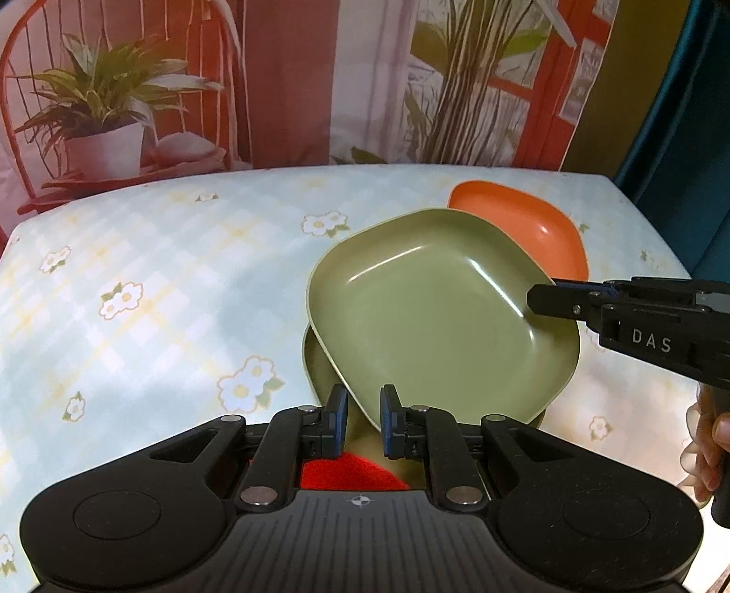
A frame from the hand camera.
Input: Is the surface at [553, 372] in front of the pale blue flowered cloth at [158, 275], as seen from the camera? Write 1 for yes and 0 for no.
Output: 1
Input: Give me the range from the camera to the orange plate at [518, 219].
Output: 34.2 centimetres
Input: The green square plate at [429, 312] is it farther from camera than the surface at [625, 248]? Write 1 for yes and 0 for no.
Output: 0
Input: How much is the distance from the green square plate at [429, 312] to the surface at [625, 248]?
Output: 34.3 centimetres
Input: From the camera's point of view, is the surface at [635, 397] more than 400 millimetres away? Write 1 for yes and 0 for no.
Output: 0
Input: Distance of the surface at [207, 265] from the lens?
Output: 27.5 centimetres
